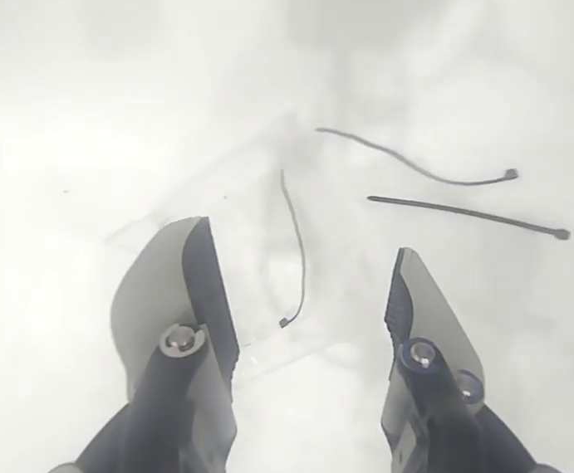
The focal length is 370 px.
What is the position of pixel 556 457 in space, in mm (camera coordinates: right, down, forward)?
(155, 127, 197)

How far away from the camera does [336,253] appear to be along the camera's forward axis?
0.21m

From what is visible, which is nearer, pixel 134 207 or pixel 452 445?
pixel 452 445

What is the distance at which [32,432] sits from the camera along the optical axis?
11.61 inches

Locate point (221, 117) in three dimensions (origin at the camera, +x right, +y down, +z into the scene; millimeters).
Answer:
(-36, -65, 213)

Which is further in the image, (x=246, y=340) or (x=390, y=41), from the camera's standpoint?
(x=246, y=340)

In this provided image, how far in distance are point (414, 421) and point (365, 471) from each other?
195mm

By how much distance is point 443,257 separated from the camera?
196mm

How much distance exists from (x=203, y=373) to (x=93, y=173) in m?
0.19

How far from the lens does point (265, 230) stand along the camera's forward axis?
0.717ft

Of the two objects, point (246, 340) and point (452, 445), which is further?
point (246, 340)

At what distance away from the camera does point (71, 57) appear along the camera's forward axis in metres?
0.22

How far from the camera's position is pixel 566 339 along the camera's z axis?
0.19 metres

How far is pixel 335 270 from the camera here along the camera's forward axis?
0.21 meters

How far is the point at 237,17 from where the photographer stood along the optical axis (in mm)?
200

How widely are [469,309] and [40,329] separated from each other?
0.29m

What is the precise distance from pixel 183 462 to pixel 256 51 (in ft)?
0.63

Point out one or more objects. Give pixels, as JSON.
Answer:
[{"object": "clear bag", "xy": [242, 207]}]
